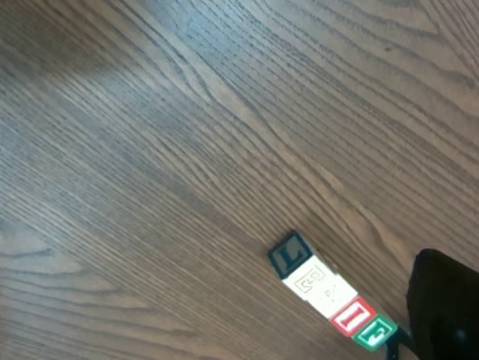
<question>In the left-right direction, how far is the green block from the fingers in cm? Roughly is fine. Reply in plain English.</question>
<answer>Something like 16 centimeters right.</answer>
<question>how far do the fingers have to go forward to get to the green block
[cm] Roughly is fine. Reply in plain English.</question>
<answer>About 16 centimeters, forward only.</answer>
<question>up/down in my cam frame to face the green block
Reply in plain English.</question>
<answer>Direction: down.</answer>
